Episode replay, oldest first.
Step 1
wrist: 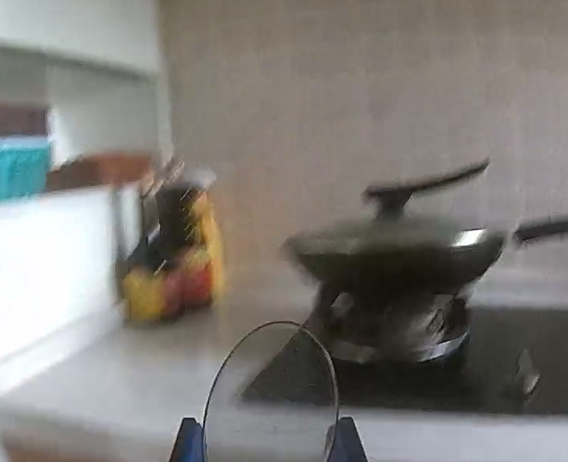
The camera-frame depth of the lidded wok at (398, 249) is 54.1 centimeters.
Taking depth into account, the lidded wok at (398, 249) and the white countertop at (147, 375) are 36.2 centimeters apart.
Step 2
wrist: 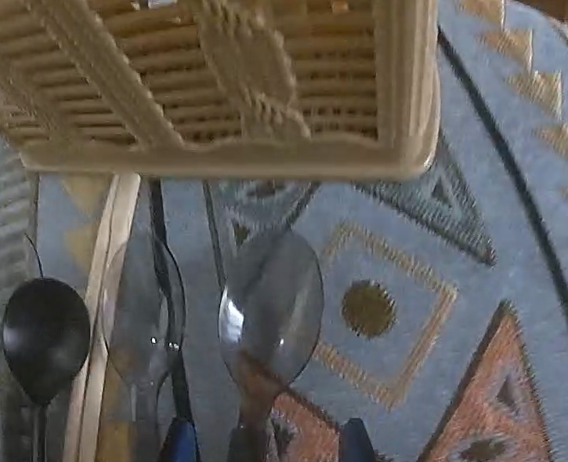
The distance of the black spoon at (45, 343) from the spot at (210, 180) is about 8.6 centimeters.
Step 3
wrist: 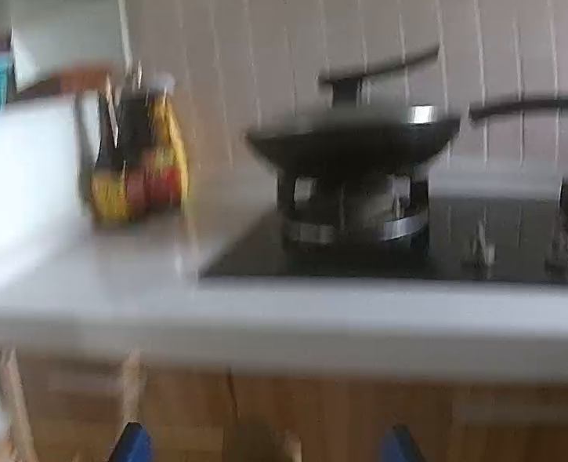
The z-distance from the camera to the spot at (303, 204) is 74.4 centimeters.
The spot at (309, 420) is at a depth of 46.9 centimeters.
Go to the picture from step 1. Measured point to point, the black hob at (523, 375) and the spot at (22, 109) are 118.1 centimeters apart.
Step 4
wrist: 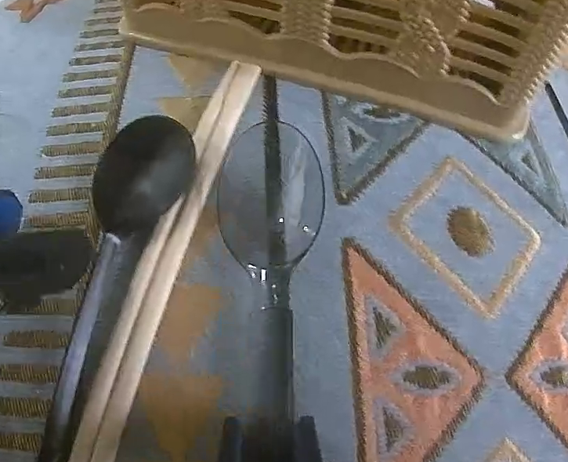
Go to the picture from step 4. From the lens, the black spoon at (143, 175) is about 14.6 centimeters away.
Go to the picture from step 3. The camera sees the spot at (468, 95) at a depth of 87.0 centimeters.
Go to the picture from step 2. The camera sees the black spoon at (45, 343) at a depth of 15.4 centimeters.
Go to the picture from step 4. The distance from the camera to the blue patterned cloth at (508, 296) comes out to 14.7 centimeters.
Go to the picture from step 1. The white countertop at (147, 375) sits 60.6 centimeters from the camera.
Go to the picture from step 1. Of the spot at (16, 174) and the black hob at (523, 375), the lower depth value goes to the black hob at (523, 375).
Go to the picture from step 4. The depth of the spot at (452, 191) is 16.7 centimeters.
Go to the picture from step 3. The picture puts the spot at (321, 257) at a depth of 57.3 centimeters.
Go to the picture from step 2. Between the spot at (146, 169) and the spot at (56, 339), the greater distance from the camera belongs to the spot at (146, 169).
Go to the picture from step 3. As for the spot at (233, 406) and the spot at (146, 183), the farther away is the spot at (146, 183).
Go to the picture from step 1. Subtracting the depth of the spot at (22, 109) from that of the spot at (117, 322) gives -22.4 centimeters.
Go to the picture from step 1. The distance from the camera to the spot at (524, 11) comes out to 80.5 centimeters.
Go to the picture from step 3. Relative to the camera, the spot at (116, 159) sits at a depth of 83.4 centimeters.
